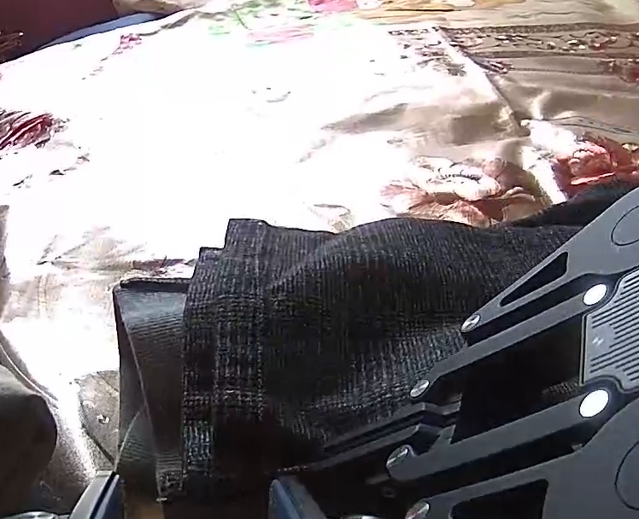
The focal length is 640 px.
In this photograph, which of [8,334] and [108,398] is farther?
[8,334]

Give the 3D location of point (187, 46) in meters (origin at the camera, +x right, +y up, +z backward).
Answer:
(-0.188, 0.328, -0.917)

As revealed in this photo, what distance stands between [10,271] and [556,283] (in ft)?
1.008

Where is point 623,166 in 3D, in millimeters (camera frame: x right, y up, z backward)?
(227, 74, -432)

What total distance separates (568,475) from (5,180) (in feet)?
1.639

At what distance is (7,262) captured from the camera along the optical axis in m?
0.360

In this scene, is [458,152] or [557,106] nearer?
[458,152]

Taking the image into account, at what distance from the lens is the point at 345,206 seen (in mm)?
419

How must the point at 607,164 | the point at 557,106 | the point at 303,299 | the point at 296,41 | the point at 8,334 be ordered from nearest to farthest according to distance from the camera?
the point at 303,299 < the point at 8,334 < the point at 607,164 < the point at 557,106 < the point at 296,41

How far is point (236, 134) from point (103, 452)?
0.361 meters

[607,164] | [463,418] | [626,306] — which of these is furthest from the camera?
[607,164]

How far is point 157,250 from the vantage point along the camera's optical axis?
1.205 feet

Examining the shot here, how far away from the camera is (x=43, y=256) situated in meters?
0.363

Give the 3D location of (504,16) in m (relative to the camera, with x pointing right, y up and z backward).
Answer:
(0.273, 0.346, -0.837)

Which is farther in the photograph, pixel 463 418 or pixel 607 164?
pixel 607 164

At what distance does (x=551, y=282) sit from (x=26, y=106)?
784 millimetres

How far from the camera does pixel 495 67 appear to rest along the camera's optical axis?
0.640 m

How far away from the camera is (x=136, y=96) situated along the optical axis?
0.692 m

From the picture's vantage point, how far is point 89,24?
6.228 ft

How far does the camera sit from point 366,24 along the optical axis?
866 millimetres

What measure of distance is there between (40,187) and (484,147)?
1.135ft

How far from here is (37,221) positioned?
0.399 meters

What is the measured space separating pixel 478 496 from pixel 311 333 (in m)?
0.118
